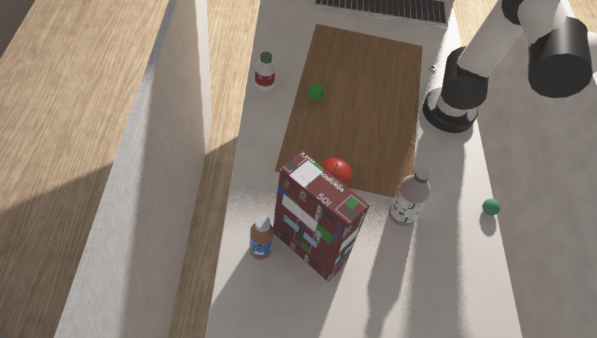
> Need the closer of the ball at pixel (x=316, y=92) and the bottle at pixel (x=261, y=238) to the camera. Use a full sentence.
Weighing the ball at pixel (x=316, y=92) against the bottle at pixel (x=261, y=238) for camera distance, the nearer is the bottle.
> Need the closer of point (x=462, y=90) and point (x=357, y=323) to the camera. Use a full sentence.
Weighing point (x=462, y=90) against point (x=357, y=323) for camera distance, the nearer is point (x=357, y=323).
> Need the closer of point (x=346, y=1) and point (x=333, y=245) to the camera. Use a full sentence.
Weighing point (x=346, y=1) against point (x=333, y=245) for camera distance, the nearer is point (x=333, y=245).
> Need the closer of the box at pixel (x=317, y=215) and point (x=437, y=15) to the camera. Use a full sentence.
Weighing the box at pixel (x=317, y=215) against point (x=437, y=15) for camera distance, the nearer is the box at pixel (x=317, y=215).
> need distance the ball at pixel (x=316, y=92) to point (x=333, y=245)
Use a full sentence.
Going straight from the ball at pixel (x=316, y=92) to point (x=333, y=245) covers 0.510 m.
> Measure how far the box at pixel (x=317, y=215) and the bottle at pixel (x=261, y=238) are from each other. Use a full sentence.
The Euclidean distance from the box at pixel (x=317, y=215) to the bottle at pixel (x=261, y=238) measures 0.141 m.
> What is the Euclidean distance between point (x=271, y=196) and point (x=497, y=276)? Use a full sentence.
As the crow flies, point (x=271, y=196) to point (x=497, y=276) is 0.529 m.
